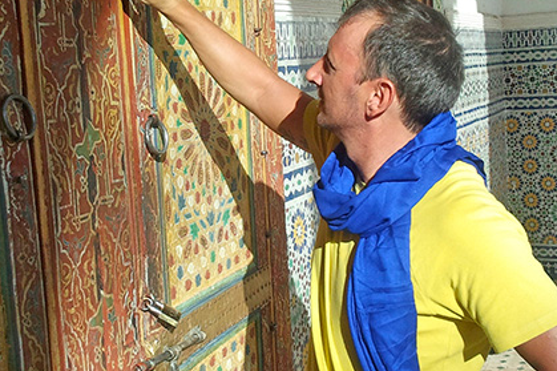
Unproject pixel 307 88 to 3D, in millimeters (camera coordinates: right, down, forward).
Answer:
(80, -267, 2422)

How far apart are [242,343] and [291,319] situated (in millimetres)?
457

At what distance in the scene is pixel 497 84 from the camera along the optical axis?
4976mm

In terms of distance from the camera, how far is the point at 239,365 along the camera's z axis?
183 cm

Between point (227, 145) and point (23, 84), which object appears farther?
point (227, 145)

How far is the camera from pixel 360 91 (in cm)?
132

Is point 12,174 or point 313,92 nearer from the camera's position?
point 12,174

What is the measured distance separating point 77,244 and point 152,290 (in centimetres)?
24

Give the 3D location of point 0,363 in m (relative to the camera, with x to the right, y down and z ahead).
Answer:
(-0.36, 0.23, 1.13)

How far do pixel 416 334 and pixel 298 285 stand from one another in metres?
1.12

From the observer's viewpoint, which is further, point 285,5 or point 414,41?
point 285,5

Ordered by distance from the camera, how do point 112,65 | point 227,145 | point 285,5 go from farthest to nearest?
point 285,5 > point 227,145 > point 112,65

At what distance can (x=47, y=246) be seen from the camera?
3.90 feet

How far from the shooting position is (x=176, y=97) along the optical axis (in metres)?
1.56

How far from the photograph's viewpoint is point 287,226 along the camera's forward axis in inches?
89.2

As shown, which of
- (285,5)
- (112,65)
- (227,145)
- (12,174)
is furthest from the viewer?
(285,5)

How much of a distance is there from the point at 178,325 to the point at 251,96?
0.46m

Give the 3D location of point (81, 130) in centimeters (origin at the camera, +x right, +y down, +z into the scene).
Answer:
(-29, -8, 127)

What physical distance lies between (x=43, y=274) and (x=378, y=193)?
0.48m

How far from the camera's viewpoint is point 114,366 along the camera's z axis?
4.45 feet

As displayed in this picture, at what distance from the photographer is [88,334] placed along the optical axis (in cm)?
128

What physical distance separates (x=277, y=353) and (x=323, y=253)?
2.06ft

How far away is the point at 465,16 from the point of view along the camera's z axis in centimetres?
419
